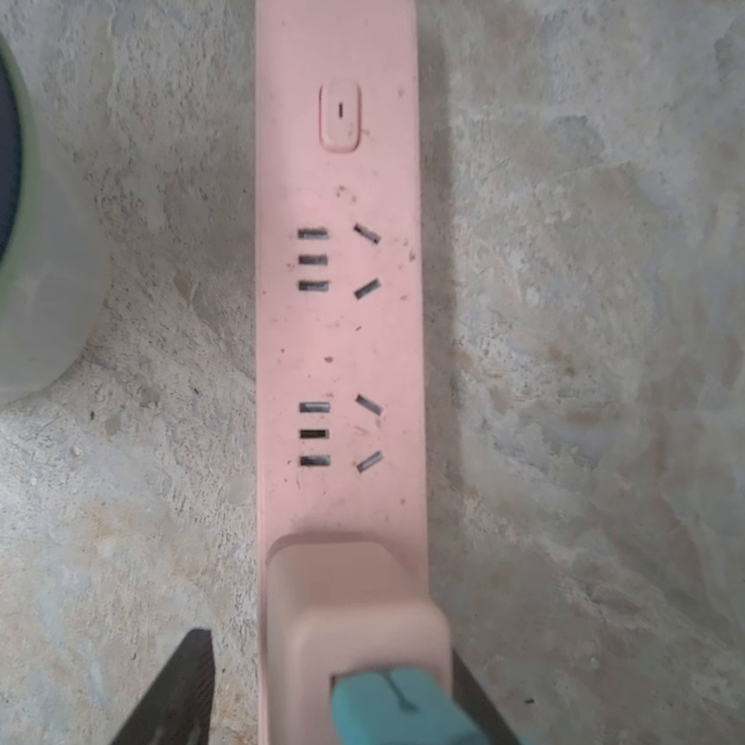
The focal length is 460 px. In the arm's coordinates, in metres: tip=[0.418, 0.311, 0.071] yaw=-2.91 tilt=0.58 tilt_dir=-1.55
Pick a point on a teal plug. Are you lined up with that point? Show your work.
Teal plug: at (405, 728)
Spot straight below the gripper: (312, 651)
Offset right in the picture ~ 0.007 m
Offset up in the picture ~ 0.004 m
Picture right, in the arm's axes = (cos(yaw), sin(yaw)) = (cos(-2.91), sin(-2.91)) = (-0.973, -0.230)
Picture up, in the arm's axes = (-sin(yaw), cos(yaw)) = (0.230, -0.973)
Move = offset right * picture right + offset up * picture up = 0.007 * (-0.973, -0.230) + 0.004 * (0.230, -0.973) = (-0.006, -0.006) m
Goal = tip + move = (0.418, 0.311) + (-0.006, -0.006) = (0.412, 0.305) m
Distance to move = sqrt((-0.006)**2 + (-0.006)**2) = 0.008 m
Lined up (within 0.02 m)? 0.008 < 0.02, so yes
